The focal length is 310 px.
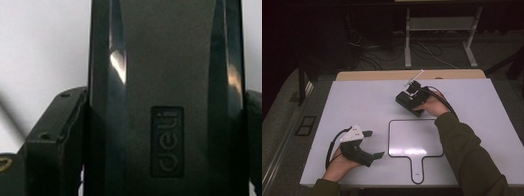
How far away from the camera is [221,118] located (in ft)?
0.255

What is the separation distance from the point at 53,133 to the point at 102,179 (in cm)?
1.9

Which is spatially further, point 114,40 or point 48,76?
point 48,76

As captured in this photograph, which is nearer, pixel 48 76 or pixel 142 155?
pixel 142 155

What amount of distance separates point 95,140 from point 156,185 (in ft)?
0.061

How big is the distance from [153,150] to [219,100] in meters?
0.021

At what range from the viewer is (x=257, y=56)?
0.565 ft

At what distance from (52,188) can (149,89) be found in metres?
0.033

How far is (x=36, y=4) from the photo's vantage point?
0.180 metres

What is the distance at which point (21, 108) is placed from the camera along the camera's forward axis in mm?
165

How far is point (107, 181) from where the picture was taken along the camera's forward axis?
76 mm

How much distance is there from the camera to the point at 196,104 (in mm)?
78

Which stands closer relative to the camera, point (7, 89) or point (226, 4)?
point (226, 4)

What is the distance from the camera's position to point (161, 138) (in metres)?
0.077

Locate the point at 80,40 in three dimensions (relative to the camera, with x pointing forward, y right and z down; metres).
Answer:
(0.175, -0.029, -0.034)

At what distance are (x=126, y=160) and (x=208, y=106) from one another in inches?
0.96

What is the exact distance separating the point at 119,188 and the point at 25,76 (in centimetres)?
11.5

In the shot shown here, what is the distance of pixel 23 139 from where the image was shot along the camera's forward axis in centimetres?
15.9

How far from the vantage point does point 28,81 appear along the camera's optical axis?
16.9 centimetres

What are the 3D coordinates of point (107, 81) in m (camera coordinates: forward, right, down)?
(0.078, -0.006, -0.004)

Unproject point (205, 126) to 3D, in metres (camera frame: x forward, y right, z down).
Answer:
(0.077, 0.019, 0.007)
